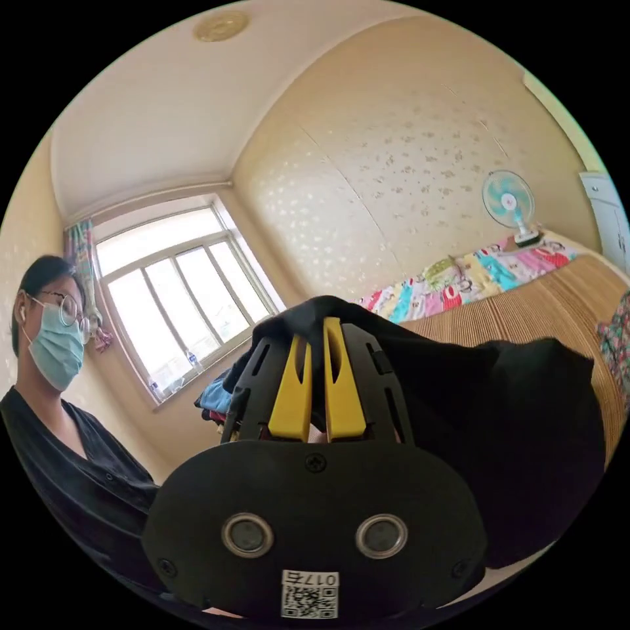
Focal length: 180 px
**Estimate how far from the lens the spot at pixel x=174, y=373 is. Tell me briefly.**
The spot at pixel x=174, y=373 sits about 4.5 feet away.

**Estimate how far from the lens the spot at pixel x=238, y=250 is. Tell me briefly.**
The spot at pixel x=238, y=250 sits about 7.2 feet away.

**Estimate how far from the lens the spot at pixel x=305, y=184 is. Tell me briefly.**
The spot at pixel x=305, y=184 sits about 5.2 feet away.

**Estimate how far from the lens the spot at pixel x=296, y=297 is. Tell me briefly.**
The spot at pixel x=296, y=297 sits about 7.8 feet away.

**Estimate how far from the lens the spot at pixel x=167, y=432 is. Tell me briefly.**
The spot at pixel x=167, y=432 sits about 3.6 feet away.

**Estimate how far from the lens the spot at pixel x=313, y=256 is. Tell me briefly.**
The spot at pixel x=313, y=256 sits about 6.4 feet away.

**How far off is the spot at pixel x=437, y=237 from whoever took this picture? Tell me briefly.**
I'd say 3.8 feet.

